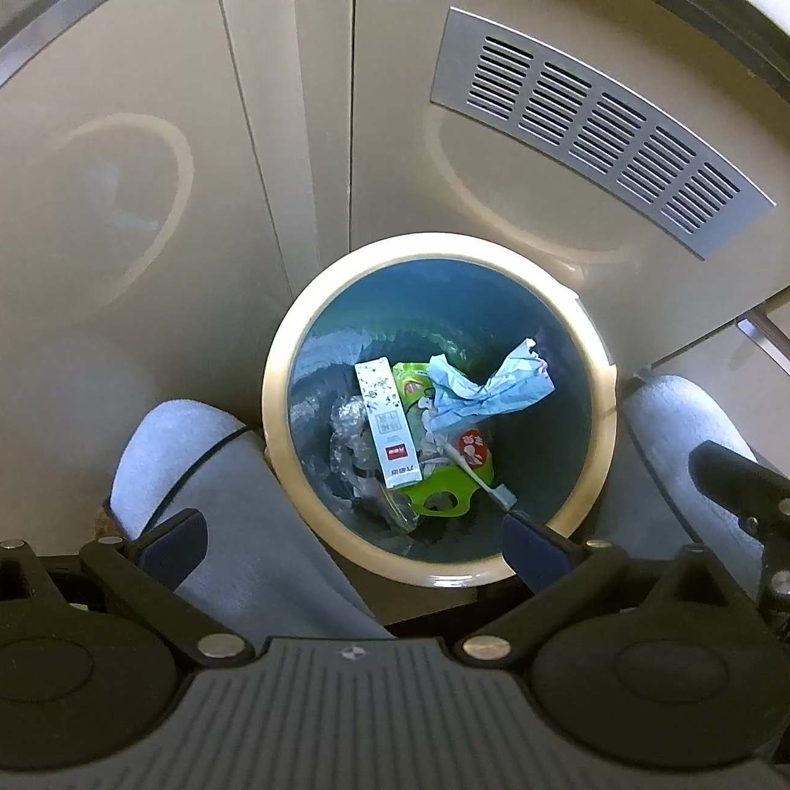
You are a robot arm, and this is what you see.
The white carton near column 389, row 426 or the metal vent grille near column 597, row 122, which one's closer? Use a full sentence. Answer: Checking the metal vent grille near column 597, row 122 against the white carton near column 389, row 426, the one with less depth is the metal vent grille.
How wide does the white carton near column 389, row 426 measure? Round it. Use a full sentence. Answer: From the image, the width of the white carton near column 389, row 426 is estimated at 4 centimetres.
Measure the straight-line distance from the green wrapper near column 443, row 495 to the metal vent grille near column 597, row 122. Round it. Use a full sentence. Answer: A straight line from the green wrapper near column 443, row 495 to the metal vent grille near column 597, row 122 would be 38 centimetres long.
